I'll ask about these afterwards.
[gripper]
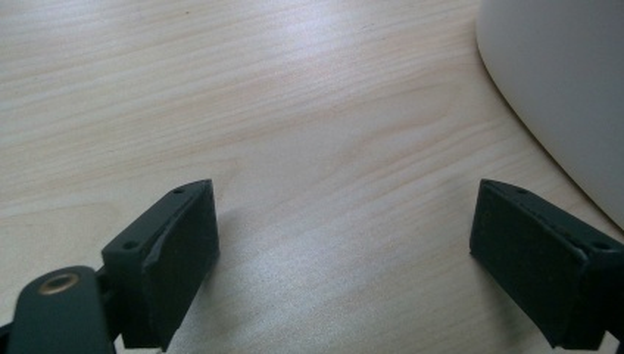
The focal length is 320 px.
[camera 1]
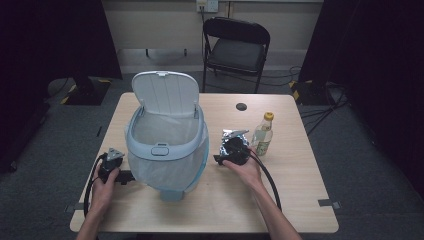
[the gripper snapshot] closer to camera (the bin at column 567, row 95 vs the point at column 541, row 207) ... The point at column 541, row 207
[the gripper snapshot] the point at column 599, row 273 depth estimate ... 60 millimeters
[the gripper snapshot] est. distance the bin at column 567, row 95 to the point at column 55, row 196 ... 188 millimeters
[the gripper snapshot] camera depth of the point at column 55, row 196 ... 116 millimeters
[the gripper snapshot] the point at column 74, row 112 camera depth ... 133 millimeters
